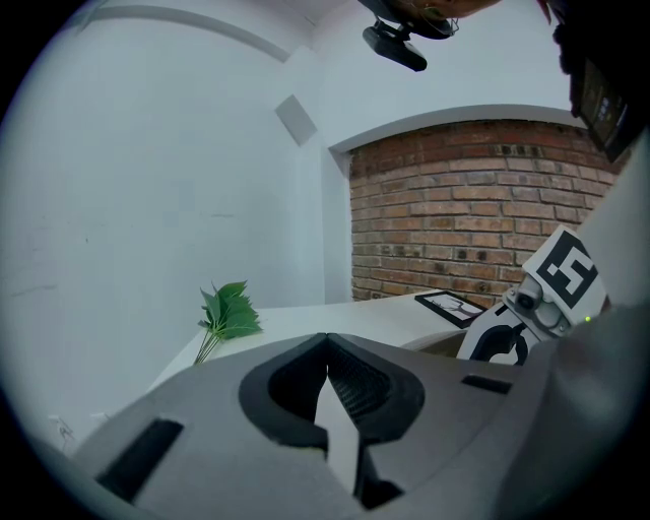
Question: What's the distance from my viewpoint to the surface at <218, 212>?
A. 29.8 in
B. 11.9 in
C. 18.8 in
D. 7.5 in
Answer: C. 18.8 in

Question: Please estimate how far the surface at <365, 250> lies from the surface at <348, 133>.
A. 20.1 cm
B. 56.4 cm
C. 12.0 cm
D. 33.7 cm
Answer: B. 56.4 cm

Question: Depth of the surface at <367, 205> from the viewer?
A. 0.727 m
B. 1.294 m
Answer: A. 0.727 m

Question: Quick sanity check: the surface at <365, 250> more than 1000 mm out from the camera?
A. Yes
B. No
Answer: B. No

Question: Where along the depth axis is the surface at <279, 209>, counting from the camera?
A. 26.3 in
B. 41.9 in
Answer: A. 26.3 in

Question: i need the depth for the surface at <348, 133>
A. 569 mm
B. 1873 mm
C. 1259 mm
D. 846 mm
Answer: A. 569 mm

